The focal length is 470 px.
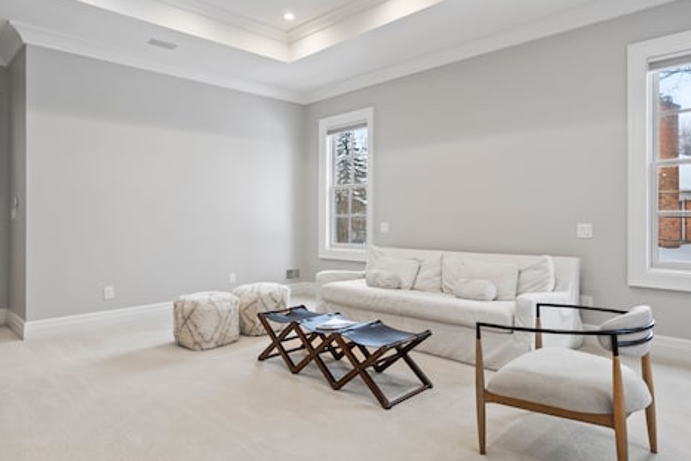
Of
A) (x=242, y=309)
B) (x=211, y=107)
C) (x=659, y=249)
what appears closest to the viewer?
(x=659, y=249)

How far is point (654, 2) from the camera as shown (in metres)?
3.51

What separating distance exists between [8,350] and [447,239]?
424cm

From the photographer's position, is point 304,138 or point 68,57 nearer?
point 68,57

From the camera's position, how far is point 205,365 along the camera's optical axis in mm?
3802

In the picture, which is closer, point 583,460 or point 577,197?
point 583,460

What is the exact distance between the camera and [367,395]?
3077 millimetres

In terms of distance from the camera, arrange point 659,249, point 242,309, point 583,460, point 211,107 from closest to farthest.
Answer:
point 583,460
point 659,249
point 242,309
point 211,107

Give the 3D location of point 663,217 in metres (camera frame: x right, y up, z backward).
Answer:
(2.61, 0.11, -3.66)

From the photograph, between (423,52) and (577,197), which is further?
(423,52)

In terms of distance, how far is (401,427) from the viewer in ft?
8.50

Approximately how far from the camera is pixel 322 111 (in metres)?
6.69

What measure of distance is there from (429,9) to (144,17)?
105 inches

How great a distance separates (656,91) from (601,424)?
3041 mm

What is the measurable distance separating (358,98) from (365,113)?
28 centimetres

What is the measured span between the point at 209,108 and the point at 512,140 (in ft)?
12.2

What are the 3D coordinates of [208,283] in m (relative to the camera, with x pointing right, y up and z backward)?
(-1.69, -0.65, -6.01)

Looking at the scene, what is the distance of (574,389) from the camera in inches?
76.4

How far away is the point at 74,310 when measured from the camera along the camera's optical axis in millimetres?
5054

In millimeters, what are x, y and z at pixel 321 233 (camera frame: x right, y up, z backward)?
(-332, -35, -6751)

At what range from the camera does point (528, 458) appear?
220 centimetres

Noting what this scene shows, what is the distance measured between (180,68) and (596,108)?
459 cm

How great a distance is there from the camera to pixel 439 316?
12.7 ft
